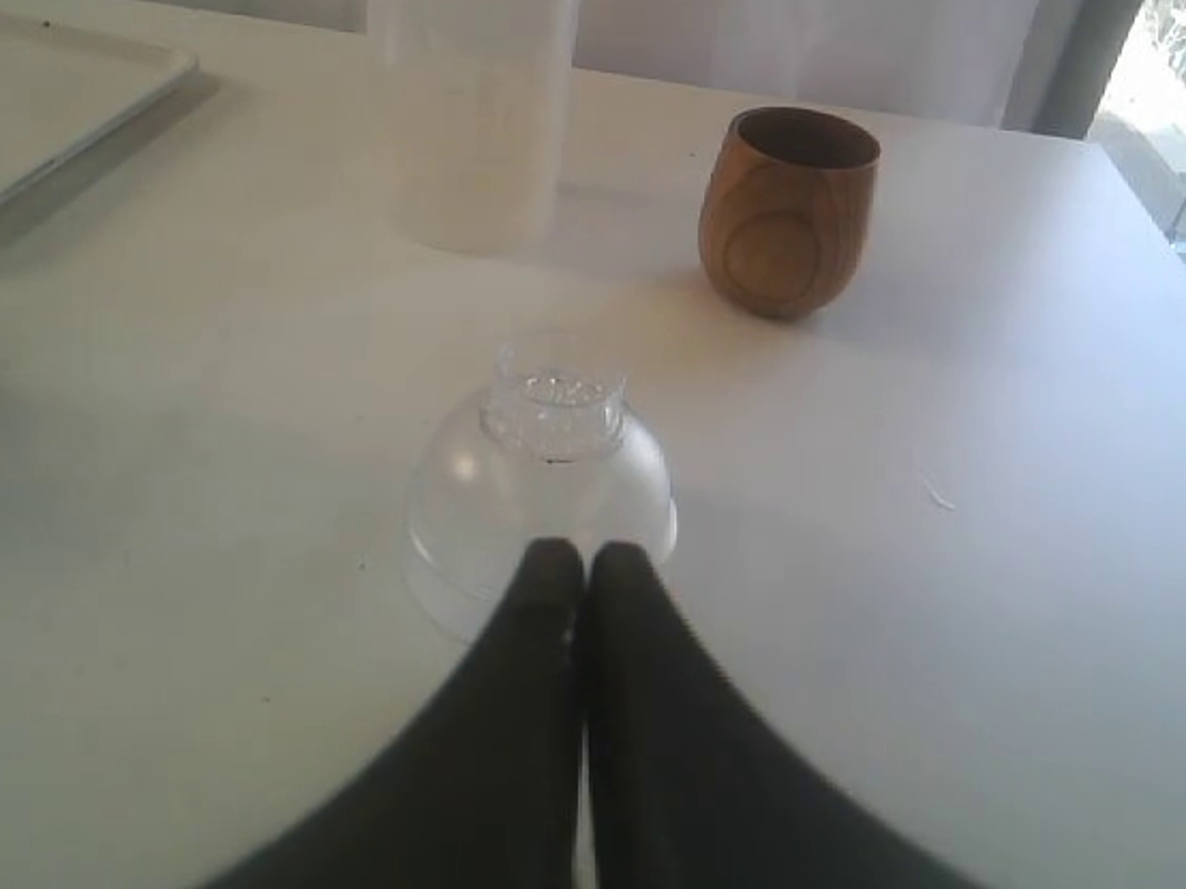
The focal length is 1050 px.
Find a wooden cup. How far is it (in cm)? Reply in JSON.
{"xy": [788, 189], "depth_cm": 43.9}
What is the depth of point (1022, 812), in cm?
28.5
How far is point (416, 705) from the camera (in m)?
0.29
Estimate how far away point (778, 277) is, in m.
0.46
